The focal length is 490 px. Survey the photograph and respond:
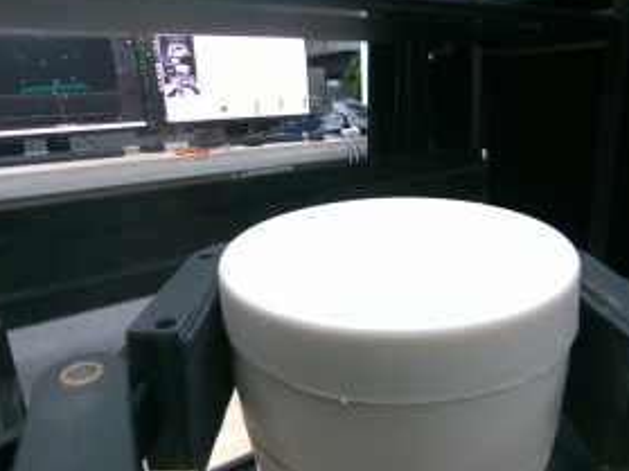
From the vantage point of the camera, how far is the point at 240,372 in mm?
73

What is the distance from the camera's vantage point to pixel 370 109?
1393 millimetres

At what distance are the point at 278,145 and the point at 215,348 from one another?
161.6 cm

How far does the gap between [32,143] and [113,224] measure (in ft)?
5.15

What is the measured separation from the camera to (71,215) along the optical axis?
0.792 feet

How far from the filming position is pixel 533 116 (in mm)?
1167

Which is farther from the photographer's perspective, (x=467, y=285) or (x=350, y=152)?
(x=350, y=152)

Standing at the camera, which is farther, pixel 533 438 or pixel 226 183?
pixel 226 183

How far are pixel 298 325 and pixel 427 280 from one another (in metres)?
0.02

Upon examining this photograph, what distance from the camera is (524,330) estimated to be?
0.06 metres

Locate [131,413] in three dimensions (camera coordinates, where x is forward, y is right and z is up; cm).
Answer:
(6.2, -2.3, -2.2)

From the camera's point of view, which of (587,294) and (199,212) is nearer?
(587,294)

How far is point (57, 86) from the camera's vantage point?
1591 millimetres

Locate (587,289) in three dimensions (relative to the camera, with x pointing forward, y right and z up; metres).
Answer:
(0.080, 0.047, -0.009)

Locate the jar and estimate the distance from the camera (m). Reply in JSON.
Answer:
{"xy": [400, 307], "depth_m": 0.060}

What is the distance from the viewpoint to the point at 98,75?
5.391 ft

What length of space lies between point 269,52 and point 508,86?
98.1 centimetres

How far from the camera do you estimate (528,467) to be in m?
0.07
